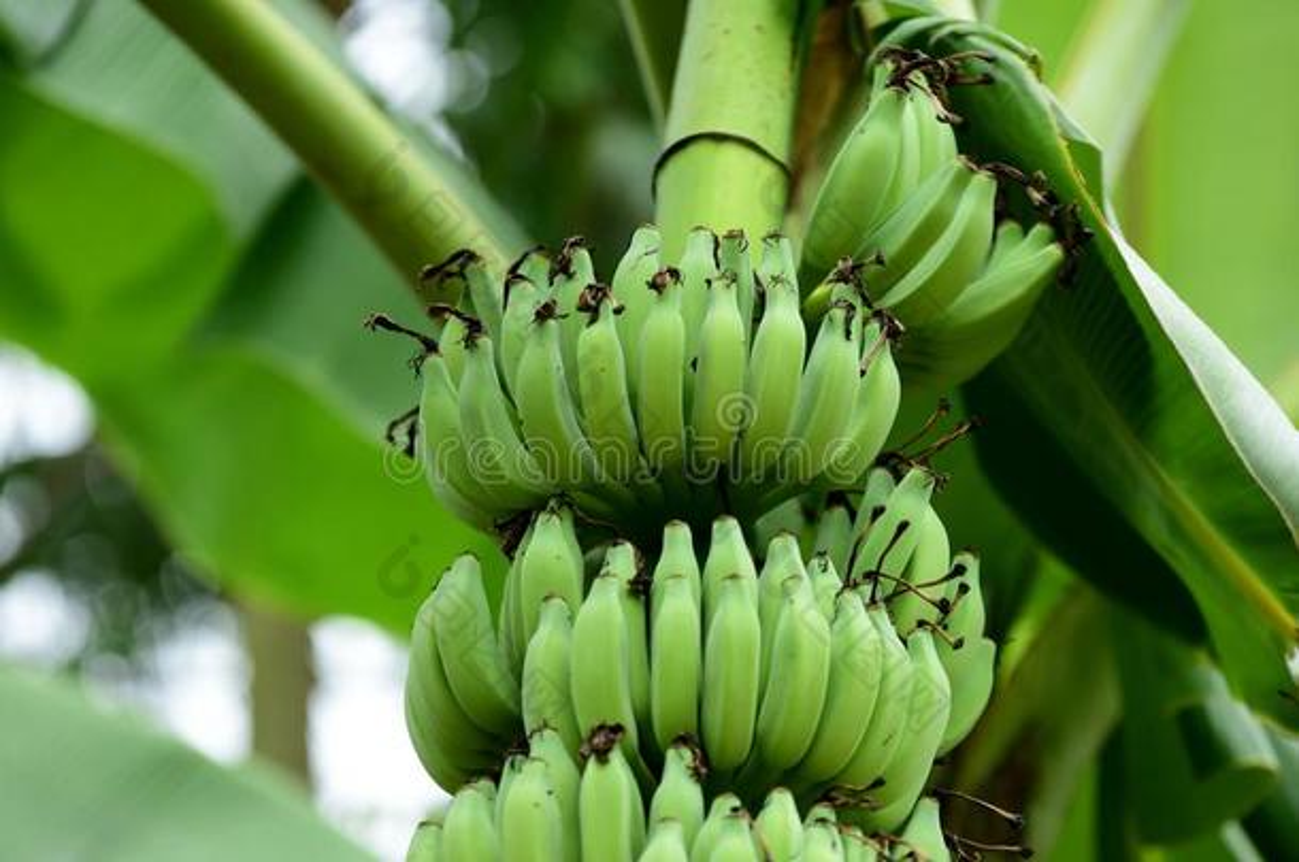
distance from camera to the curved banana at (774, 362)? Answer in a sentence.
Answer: The camera is 1.51 m from the curved banana at (774, 362).
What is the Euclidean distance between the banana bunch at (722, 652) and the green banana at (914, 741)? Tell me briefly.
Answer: Approximately 0.11 m.
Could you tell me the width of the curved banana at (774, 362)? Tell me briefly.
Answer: About 0.03 m, judging by the image.
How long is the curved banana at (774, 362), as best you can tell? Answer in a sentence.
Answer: It measures roughly 0.12 m.
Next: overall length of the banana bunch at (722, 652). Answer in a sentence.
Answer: It's about 0.29 m long.
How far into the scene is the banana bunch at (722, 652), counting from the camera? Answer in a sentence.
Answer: Its depth is about 1.44 m.
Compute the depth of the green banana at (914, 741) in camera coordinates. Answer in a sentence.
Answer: Its depth is about 1.47 m.
